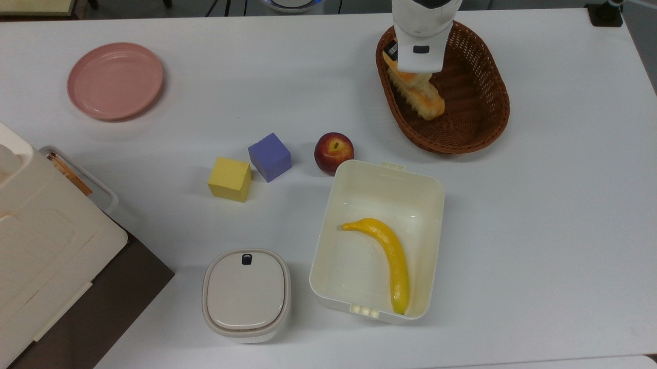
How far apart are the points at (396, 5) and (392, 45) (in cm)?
21.8
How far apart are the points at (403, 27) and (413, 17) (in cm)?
8.6
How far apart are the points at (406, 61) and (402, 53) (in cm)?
1.3
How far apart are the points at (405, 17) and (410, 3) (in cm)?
4.7
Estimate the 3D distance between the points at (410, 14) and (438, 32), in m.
0.096
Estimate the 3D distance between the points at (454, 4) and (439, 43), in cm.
11.9
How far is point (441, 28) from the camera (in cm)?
60.2
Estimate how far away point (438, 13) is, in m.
0.513
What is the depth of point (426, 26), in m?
0.558
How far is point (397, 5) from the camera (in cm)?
54.3
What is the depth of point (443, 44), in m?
0.628
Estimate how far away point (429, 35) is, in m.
0.612
